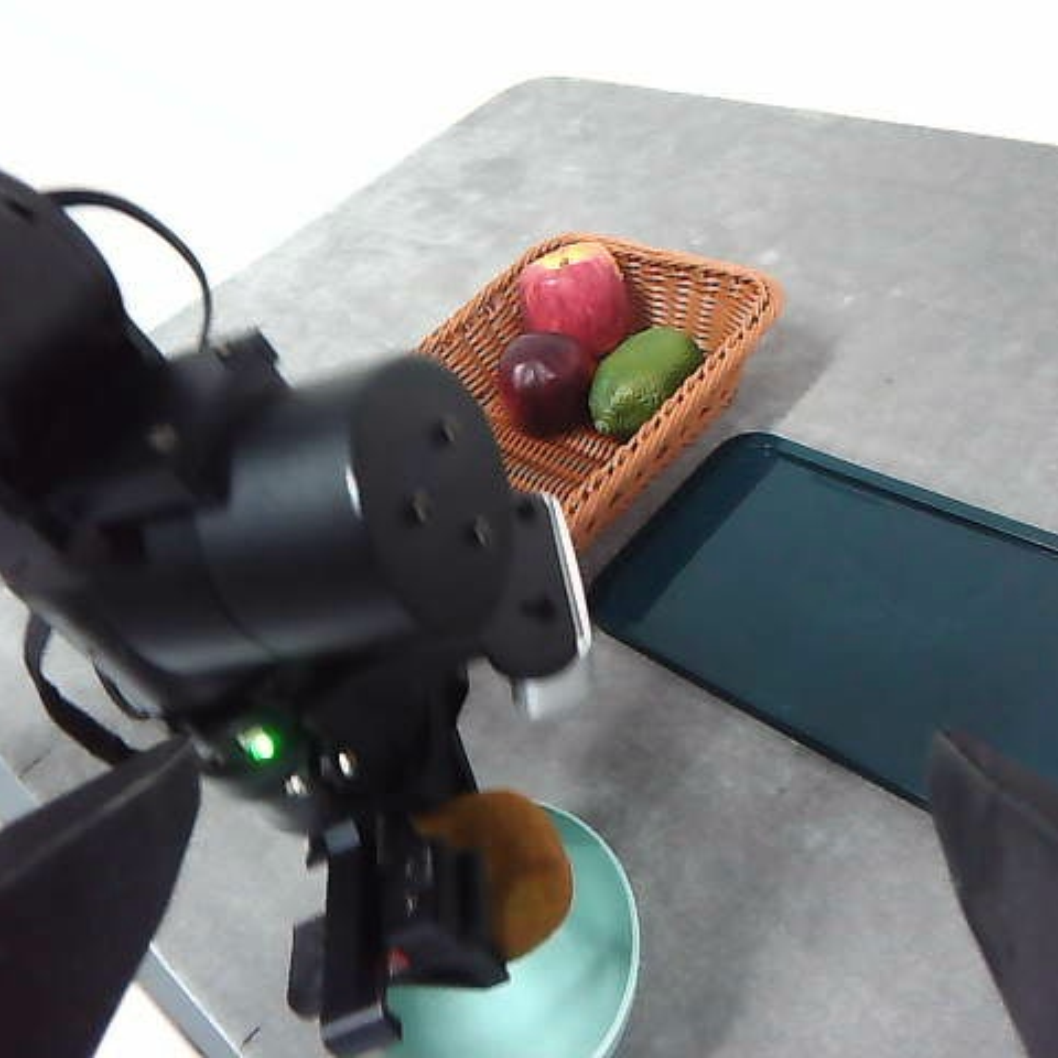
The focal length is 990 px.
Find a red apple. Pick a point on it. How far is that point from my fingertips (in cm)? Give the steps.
Where the fingertips would meet: at (570, 765), depth ≈ 12.3 cm
Red apple: at (571, 287), depth ≈ 61.5 cm
Forward = object depth - fingertip depth = 61.5 - 12.3 = 49.2 cm
Right of the fingertips ≈ 0.5 cm
Down from the fingertips ≈ -17.8 cm
Straight-line distance = √(forward² + right² + down²) = √(49.2² + 0.5² + (-17.8)²) = 52.3 cm
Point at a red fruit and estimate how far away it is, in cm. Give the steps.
Position in the image: (547, 369)
Edges: (533, 432), (553, 333)
Apparent size = √((553 - 533)² + (432 - 333)²) = 101 px
Real size ≈ 6.1 cm
Distance = focal length · real size / apparent size = 990 · 6.1 / 101 = 59.8 cm
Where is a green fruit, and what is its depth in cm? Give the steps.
Position in the image: (655, 362)
Edges: (594, 420), (683, 331)
Apparent size = √((683 - 594)² + (420 - 331)²) = 126 px
Real size ≈ 7.4 cm
Distance = focal length · real size / apparent size = 990 · 7.4 / 126 = 58.1 cm
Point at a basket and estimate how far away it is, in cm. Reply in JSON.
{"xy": [724, 303], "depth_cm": 61.3}
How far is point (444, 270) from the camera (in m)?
0.805
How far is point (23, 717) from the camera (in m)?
0.569
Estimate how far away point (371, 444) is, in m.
0.195
